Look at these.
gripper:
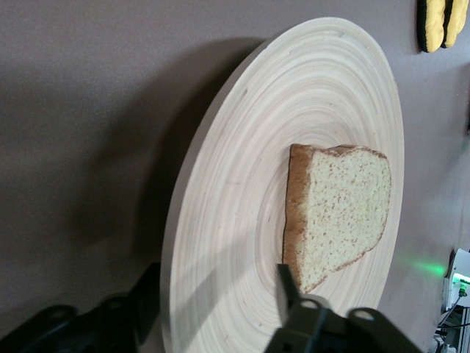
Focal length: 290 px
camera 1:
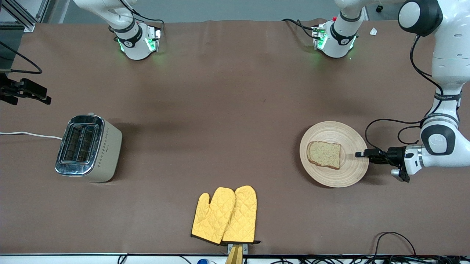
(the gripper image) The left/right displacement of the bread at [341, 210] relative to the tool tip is 99mm right.
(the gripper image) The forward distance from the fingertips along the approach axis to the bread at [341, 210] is 81mm.
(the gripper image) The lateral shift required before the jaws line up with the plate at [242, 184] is 14mm right.
